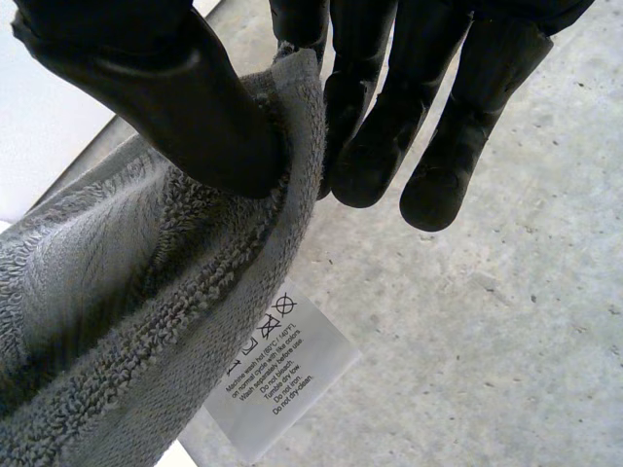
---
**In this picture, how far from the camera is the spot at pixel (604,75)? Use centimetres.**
67.9

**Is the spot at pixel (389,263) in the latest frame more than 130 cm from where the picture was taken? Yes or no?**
No.

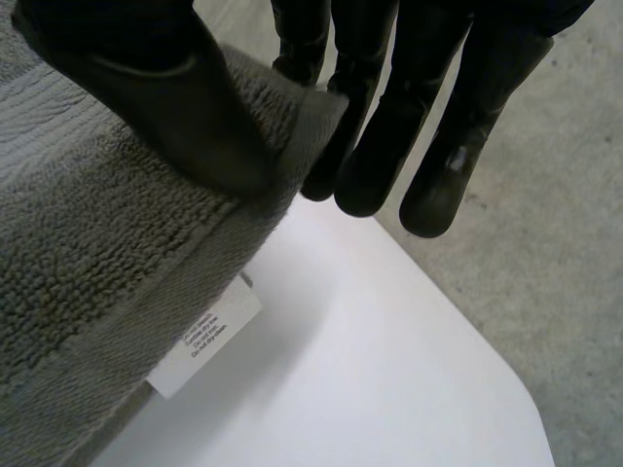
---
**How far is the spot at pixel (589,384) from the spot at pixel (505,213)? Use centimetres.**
23.5

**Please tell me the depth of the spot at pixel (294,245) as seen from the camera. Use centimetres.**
29.6

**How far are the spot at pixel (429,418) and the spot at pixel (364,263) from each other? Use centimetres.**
15.0

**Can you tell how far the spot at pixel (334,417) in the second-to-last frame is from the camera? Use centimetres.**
63.4

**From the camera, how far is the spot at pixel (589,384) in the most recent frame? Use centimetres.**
46.3

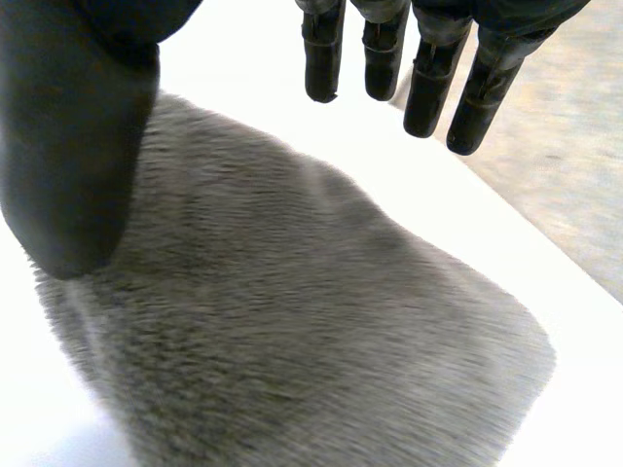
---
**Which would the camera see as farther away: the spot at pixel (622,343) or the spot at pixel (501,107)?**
spot at pixel (501,107)

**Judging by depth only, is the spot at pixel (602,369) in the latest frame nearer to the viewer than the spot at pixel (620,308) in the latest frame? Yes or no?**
Yes.

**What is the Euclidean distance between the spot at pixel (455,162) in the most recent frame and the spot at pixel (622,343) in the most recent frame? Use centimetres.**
37.8

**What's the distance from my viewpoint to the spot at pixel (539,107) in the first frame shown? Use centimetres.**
68.9

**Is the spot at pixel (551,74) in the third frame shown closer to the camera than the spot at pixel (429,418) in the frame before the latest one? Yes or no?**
No.

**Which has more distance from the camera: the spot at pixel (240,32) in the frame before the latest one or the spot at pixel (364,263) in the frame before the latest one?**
spot at pixel (240,32) in the frame before the latest one

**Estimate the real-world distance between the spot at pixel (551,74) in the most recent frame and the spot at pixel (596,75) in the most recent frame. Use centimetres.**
6.3

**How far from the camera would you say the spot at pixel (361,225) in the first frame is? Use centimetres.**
71.0

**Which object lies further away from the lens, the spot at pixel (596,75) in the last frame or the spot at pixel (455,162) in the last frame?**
spot at pixel (455,162) in the last frame

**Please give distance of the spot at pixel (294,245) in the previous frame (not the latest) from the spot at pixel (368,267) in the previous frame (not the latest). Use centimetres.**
10.5

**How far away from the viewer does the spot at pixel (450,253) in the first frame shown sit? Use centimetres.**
65.7

